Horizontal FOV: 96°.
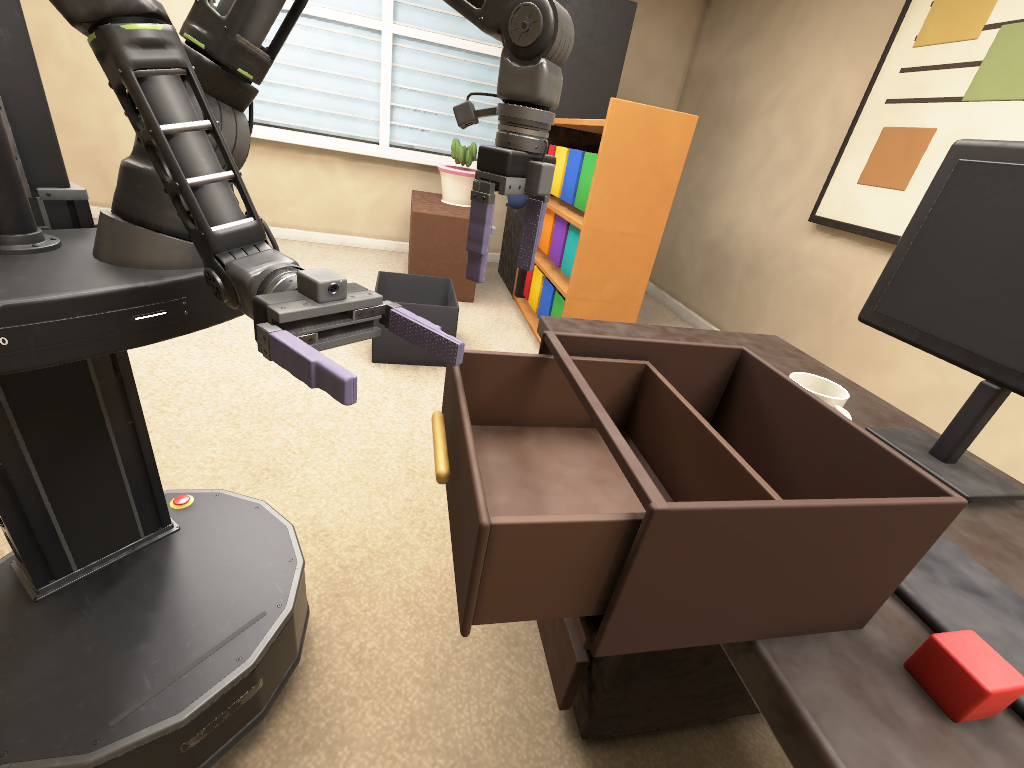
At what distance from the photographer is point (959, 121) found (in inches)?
78.63

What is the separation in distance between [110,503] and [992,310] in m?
1.554

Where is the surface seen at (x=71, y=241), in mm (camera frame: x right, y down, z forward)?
(-618, -200, 646)

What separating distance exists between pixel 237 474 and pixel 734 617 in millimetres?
1607

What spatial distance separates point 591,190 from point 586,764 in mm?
2133

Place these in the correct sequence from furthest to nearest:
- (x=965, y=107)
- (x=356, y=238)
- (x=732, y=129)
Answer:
(x=356, y=238)
(x=732, y=129)
(x=965, y=107)

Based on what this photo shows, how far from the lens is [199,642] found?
83.5 centimetres

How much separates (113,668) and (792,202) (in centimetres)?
363.9

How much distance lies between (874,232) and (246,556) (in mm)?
2982

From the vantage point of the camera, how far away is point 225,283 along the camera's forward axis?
48.5cm

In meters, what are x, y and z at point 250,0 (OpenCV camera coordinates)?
(-0.315, -0.461, 0.553)

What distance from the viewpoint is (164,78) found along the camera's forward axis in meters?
0.426

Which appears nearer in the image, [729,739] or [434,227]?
[729,739]

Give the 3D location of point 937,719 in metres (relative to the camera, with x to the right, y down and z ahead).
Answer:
(0.358, 0.282, 0.387)

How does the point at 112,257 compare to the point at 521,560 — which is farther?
the point at 112,257

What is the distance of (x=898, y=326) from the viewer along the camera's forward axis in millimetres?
817

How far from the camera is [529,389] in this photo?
1.873 feet

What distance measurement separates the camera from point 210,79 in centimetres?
59.2

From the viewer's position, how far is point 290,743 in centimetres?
93.1

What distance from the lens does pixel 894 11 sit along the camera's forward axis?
235.1 centimetres

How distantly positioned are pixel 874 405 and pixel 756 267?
2.565 metres

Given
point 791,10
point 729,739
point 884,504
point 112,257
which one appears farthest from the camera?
point 791,10

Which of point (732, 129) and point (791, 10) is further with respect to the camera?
point (732, 129)
